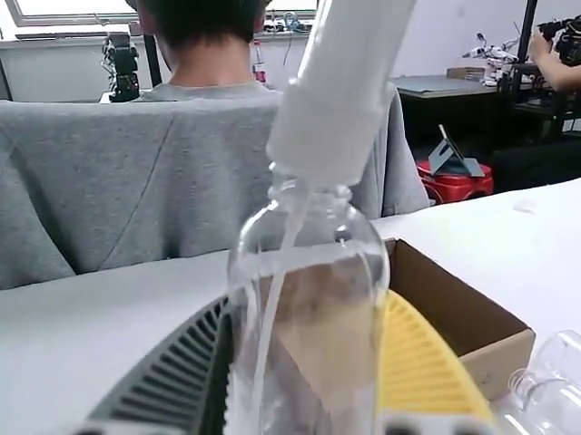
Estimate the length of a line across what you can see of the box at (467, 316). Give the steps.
Actual span: about 13.2 cm
Edge pixels: (403, 242), (515, 371)
Span in pixels = sqrt((515 - 403)^2 + (371 - 242)^2) = 171 px
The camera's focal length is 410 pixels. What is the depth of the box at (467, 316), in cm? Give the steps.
Distance = focal length * actual span / span in pixels = 410 * 13.2 / 171 = 31.6 cm
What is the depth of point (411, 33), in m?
1.955
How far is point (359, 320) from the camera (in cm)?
10.3
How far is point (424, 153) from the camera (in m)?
1.625
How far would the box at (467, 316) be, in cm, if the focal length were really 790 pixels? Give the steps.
Distance = focal length * actual span / span in pixels = 790 * 13.2 / 171 = 61.0 cm
